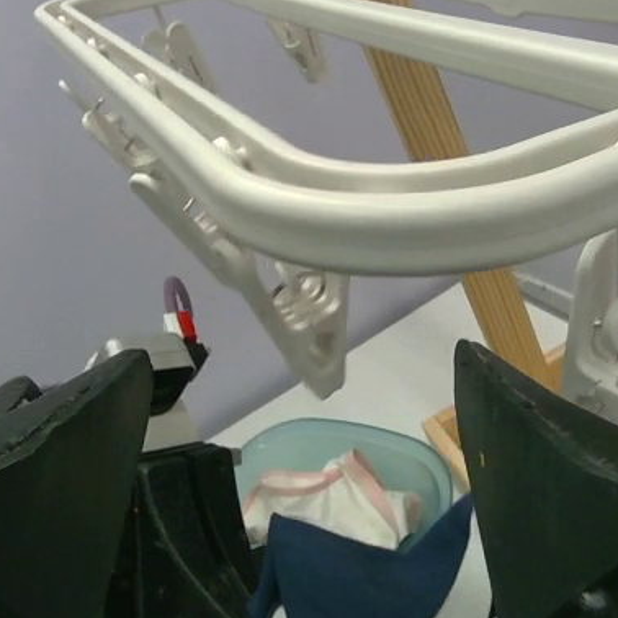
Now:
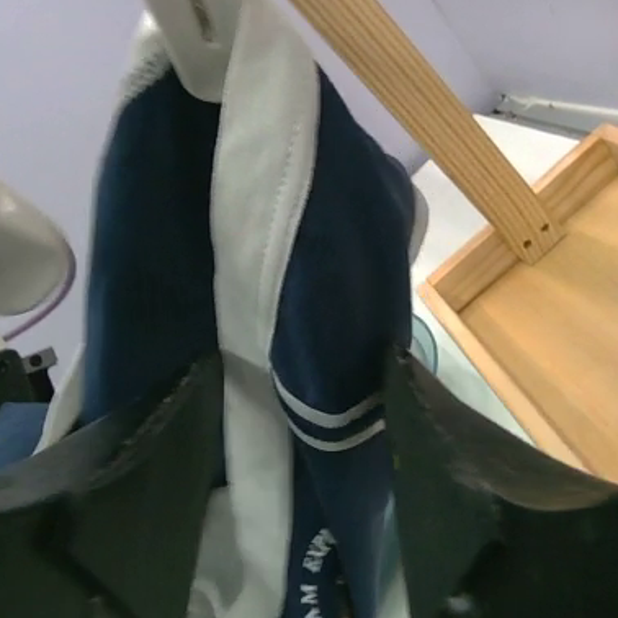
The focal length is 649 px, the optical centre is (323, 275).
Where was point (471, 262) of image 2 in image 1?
hidden
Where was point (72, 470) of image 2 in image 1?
on the gripper
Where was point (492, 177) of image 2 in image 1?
[520, 342]
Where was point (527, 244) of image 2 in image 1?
hidden
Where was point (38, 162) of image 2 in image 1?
[86, 210]
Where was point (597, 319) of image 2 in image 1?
hidden
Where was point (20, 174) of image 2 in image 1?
[65, 216]
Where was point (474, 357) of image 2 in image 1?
hidden
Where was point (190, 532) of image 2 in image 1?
on the gripper
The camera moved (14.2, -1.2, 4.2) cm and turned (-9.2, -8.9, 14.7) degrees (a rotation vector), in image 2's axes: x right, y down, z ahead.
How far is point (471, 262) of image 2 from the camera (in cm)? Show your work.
Same point in image 1: hidden, so can't triangulate
Depth ~ 61.1 cm
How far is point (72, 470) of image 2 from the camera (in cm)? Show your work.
Same point in image 1: it moves with the camera, so can't triangulate
Depth ~ 7.9 cm
